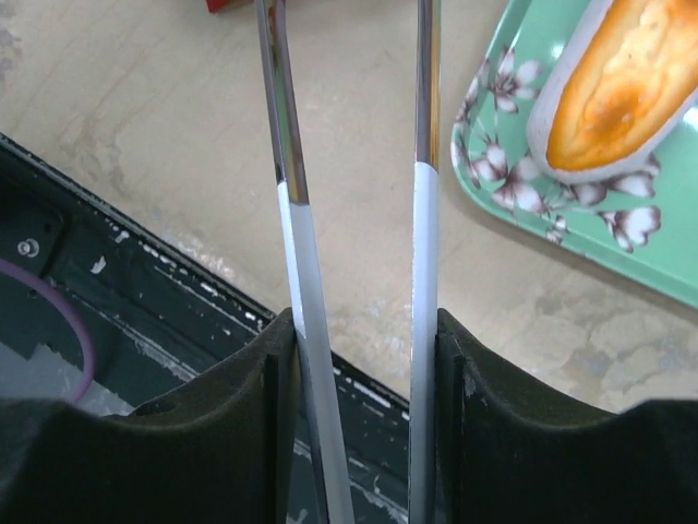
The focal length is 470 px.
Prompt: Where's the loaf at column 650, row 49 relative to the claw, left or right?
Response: Right.

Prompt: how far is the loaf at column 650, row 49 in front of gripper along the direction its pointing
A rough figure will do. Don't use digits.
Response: Fourteen centimetres.

